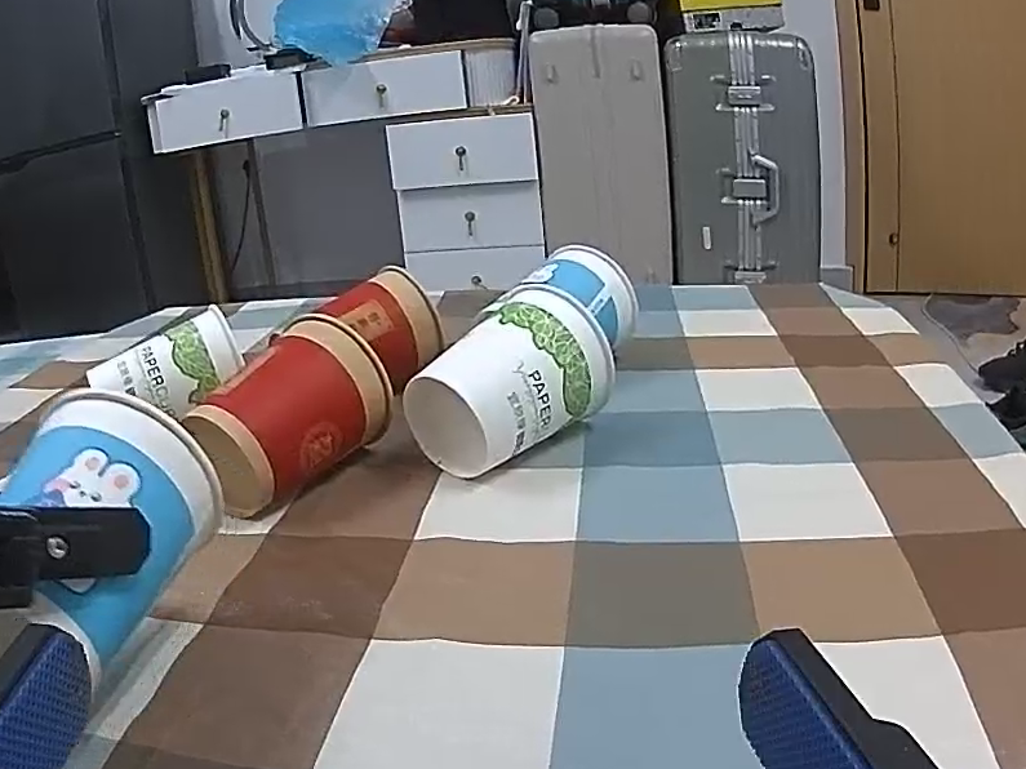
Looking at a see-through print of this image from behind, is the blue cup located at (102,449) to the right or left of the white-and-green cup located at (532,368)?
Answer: Right
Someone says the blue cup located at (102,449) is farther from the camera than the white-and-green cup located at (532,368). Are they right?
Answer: No
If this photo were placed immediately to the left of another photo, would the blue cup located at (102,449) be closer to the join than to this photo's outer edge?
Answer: No
